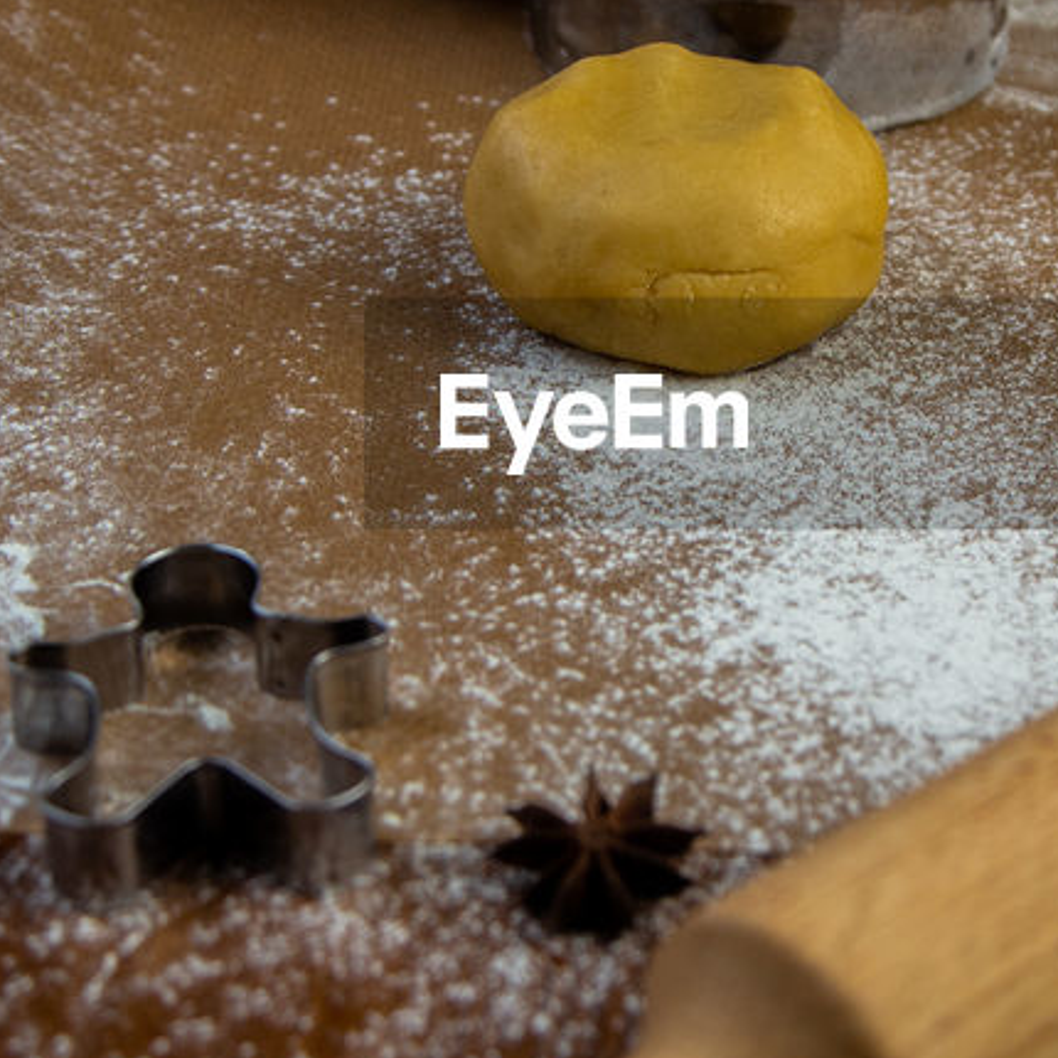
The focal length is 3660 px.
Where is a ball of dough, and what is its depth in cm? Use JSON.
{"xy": [680, 207], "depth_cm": 62.3}
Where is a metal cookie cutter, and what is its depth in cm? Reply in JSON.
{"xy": [207, 781], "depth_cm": 51.8}
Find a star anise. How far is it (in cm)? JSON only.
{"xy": [599, 857], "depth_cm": 51.5}
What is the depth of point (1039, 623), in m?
0.58
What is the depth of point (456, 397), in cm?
63.3
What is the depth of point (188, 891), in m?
0.52
